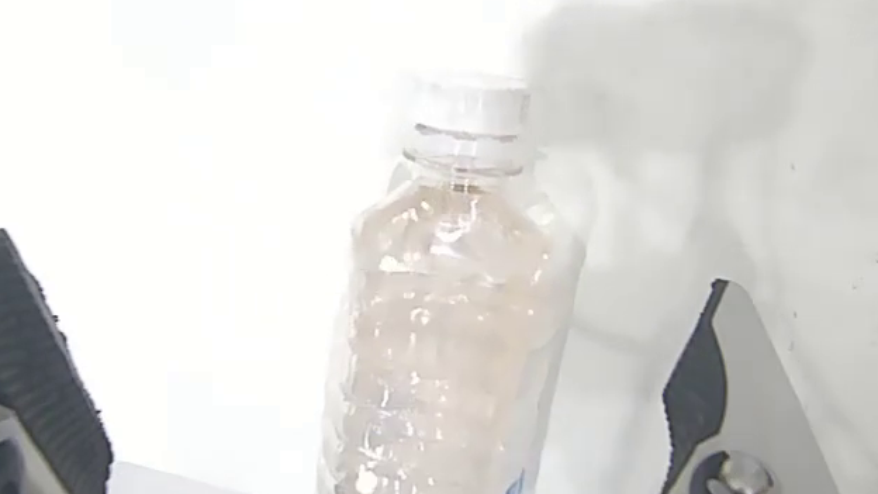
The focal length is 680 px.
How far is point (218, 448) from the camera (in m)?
0.28
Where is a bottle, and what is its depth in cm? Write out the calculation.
Position in the image: (465, 270)
Edges: (337, 354), (549, 397)
Size in the image = √((549 − 337)² + (397 − 354)²) = 216 px
Actual size ≈ 6.3 cm
Depth = focal length × actual size ÷ size in the image = 680 × 6.3 ÷ 216 = 19.8 cm
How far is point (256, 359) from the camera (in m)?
0.26
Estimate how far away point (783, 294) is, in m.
0.20
